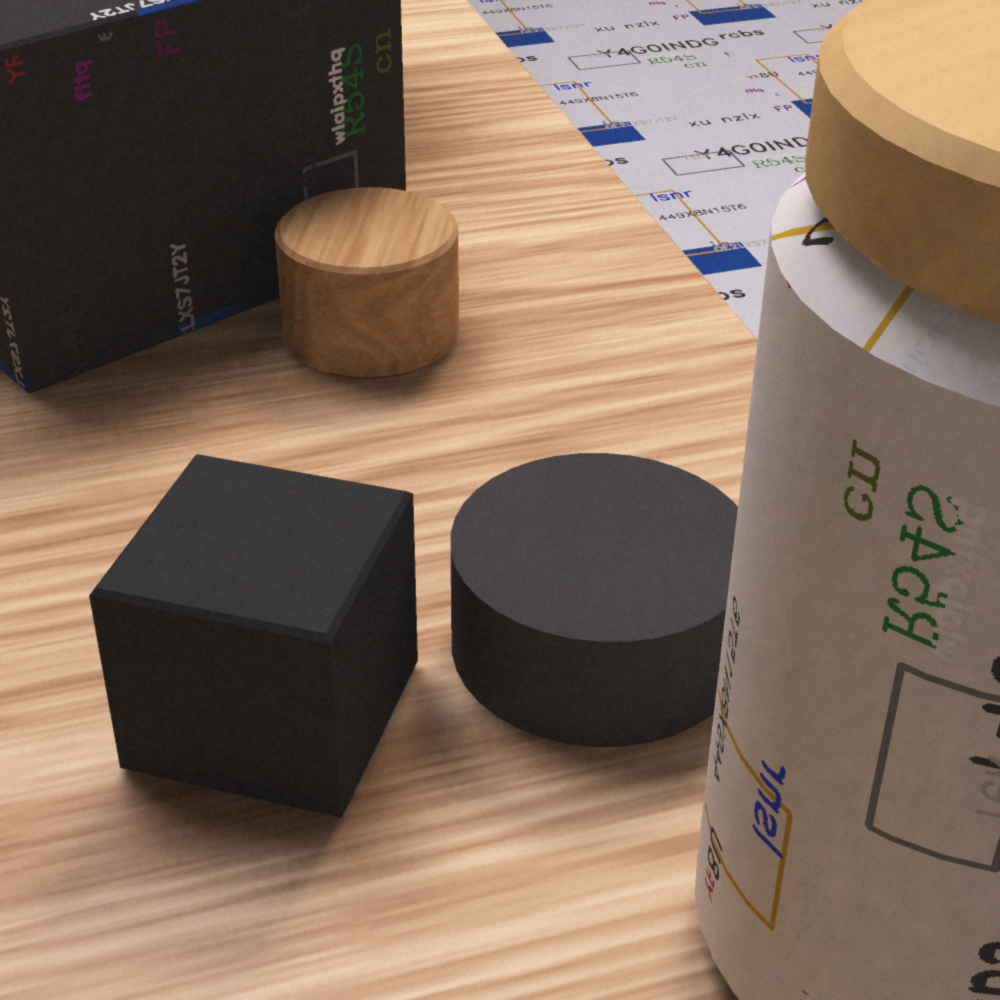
| the cube at <260, 632> depth from viewpoint (inches) | 8.7 |
| more remote of the cylinder at <368, 281> and the cap at <592, 597> | cylinder |
| camera-to-spot at <477, 372> distance (inches) | 13.2 |
| distance from the cylinder at <368, 281> to the cap at <592, 597> (inches) | 4.0 |
| farther one between the spot at <853, 864> and the spot at <95, 372> | spot at <95, 372> |
| nearest to cam (the spot at <169, 632>|the spot at <292, 123>) | spot at <169, 632> |
| nearest to cam (the spot at <806, 54>|the spot at <875, 174>) | spot at <875, 174> |
